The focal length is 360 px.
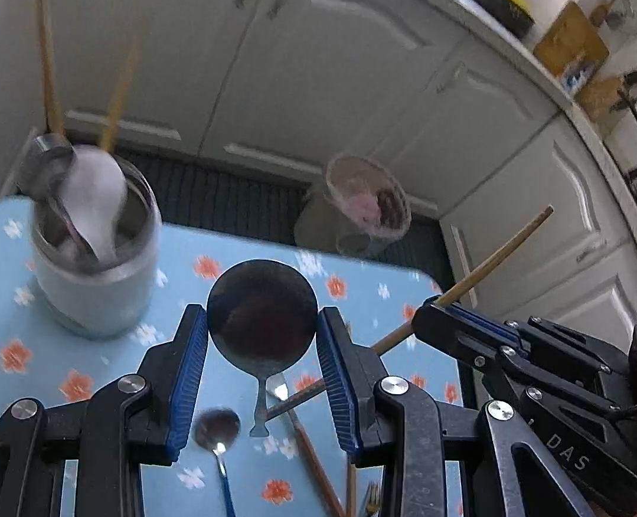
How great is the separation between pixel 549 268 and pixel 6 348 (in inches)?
46.81

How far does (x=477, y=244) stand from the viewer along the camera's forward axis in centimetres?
120.1

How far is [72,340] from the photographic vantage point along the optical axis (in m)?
0.25

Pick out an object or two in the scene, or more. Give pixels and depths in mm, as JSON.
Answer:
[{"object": "fork", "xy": [369, 507], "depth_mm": 315}, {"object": "white utensil cup", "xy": [97, 279], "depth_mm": 187}, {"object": "blue-handled spoon", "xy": [227, 484], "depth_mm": 263}, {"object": "wood-handled knife", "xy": [313, 460], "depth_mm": 307}, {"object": "flat steel ladle", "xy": [263, 313], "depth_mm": 118}]

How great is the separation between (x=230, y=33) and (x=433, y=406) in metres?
0.78

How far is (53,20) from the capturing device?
499 millimetres

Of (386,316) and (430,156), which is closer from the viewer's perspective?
(386,316)

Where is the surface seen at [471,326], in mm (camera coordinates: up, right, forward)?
(-31, 71, 155)

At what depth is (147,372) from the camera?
0.272 feet

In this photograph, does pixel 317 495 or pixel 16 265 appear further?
pixel 317 495

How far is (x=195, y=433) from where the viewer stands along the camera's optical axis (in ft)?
0.89

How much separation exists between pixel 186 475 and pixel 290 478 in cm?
9.6

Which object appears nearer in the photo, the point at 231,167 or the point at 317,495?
the point at 317,495

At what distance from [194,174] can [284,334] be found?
3.253 ft

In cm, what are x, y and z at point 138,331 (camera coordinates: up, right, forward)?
(-6.7, -15.6, 28.8)

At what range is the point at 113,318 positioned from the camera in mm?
239

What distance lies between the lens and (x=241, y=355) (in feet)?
0.40

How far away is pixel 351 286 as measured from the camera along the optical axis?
1.419ft
